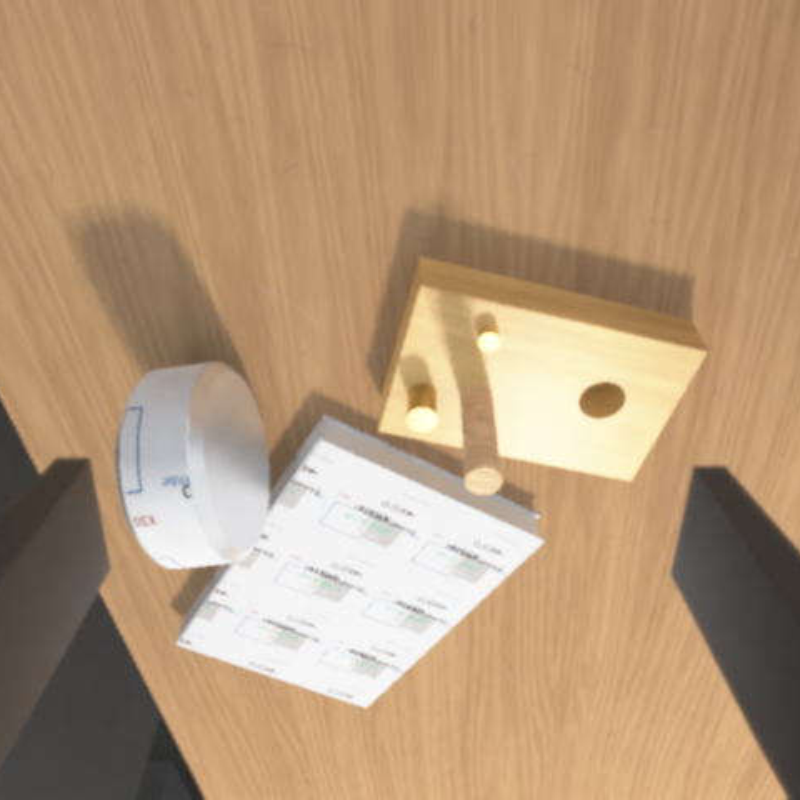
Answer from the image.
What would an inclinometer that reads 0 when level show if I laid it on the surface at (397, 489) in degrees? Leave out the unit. 0
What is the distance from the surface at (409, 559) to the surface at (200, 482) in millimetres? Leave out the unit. 147
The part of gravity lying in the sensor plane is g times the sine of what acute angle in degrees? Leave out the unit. 38
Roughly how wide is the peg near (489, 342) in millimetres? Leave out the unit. 8
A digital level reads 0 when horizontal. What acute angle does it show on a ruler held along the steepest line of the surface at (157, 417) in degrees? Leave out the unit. 68
